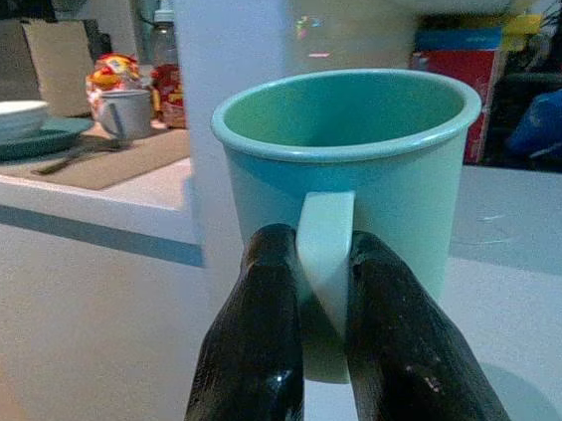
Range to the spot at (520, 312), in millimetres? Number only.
324
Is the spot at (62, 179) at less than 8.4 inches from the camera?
nope
